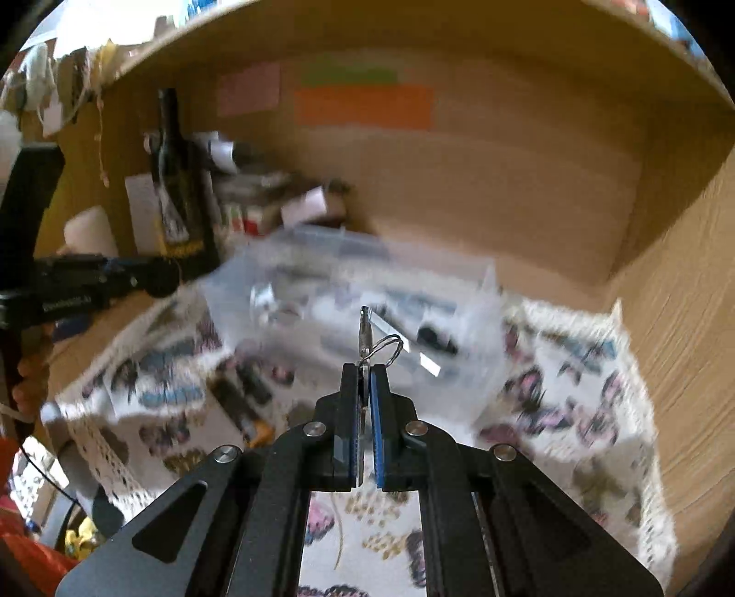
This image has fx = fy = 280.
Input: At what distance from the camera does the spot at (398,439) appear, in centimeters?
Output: 7.6 cm
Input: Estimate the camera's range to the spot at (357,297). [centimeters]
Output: 34.8 cm
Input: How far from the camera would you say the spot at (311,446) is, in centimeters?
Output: 7.1 cm
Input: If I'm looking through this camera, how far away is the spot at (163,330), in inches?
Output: 11.0 in
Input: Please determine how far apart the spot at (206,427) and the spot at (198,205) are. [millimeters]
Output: 289 mm
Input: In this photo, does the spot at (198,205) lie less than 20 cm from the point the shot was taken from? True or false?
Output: false
